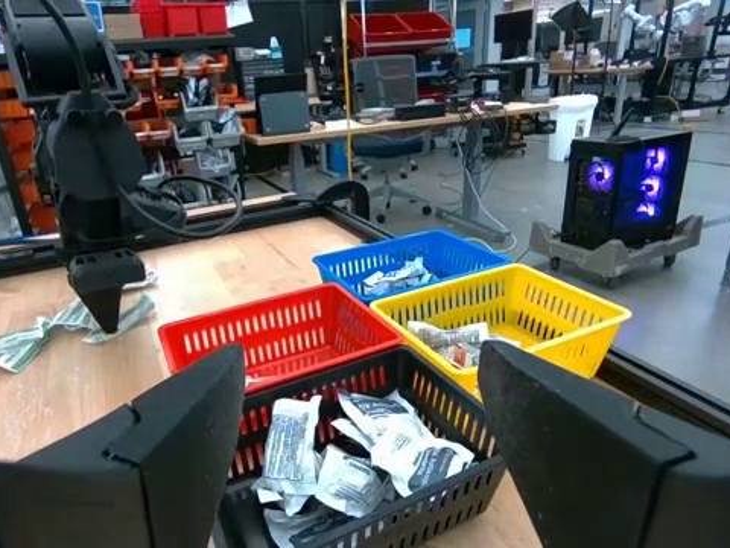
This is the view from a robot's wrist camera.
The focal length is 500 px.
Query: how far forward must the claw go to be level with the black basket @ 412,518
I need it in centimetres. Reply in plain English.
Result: The along-axis distance from the fingertips to the black basket @ 412,518 works out to 8.6 centimetres.
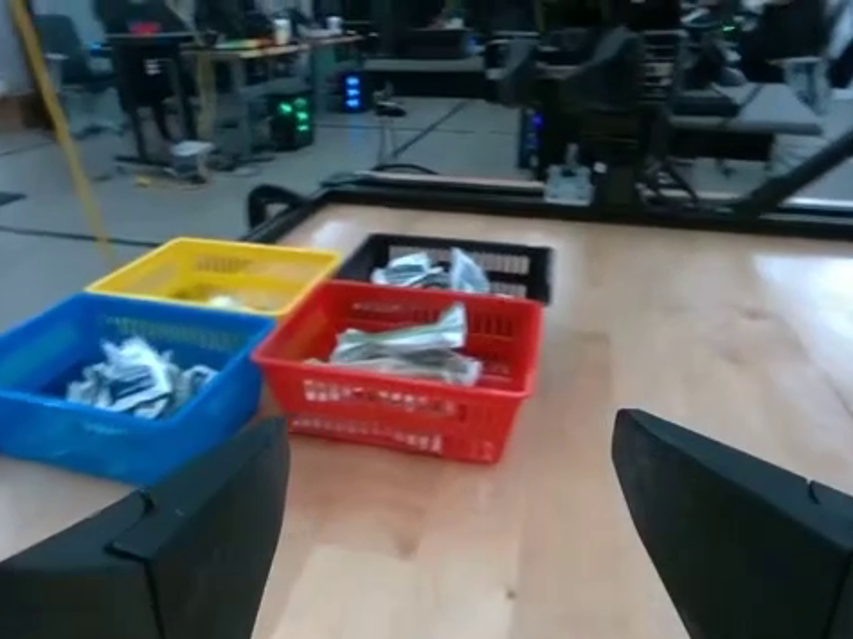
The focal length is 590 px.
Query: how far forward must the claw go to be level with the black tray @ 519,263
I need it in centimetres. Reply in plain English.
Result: The along-axis distance from the fingertips to the black tray @ 519,263 works out to 37.0 centimetres.
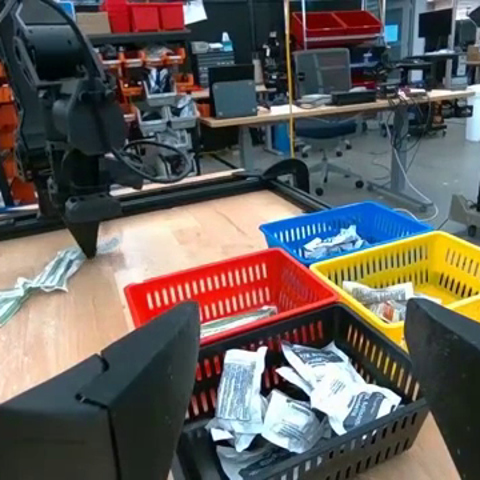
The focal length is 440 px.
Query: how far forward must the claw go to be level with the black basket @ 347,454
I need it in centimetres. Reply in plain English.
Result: The along-axis distance from the fingertips to the black basket @ 347,454 works out to 8.6 centimetres.
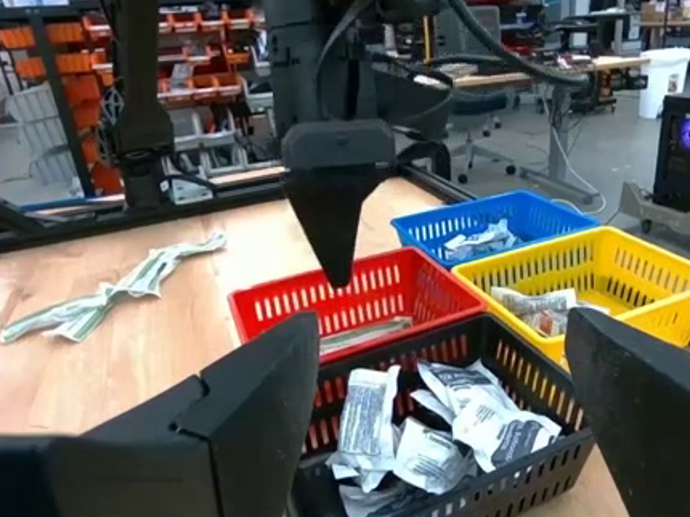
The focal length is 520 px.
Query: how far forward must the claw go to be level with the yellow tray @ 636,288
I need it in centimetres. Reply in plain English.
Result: The along-axis distance from the fingertips to the yellow tray @ 636,288 works out to 26.9 centimetres.
